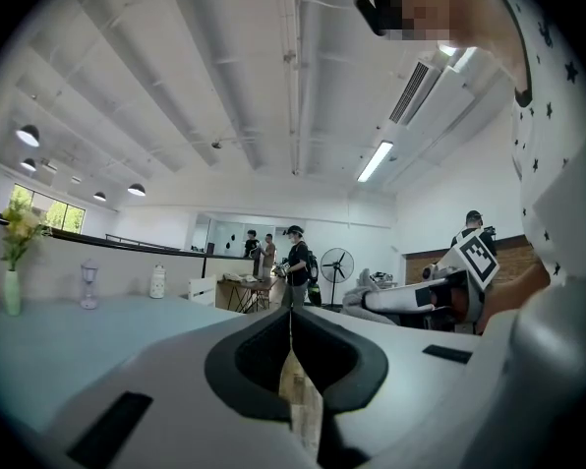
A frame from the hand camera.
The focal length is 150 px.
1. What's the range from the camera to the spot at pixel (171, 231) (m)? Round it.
~3.73 m
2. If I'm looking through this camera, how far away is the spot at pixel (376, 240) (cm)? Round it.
~366 cm
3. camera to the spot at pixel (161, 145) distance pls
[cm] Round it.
~277 cm
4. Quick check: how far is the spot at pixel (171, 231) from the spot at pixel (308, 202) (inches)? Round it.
~164 in
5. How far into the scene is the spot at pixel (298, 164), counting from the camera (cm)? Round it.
~346 cm
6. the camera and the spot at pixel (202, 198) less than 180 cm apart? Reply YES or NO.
NO
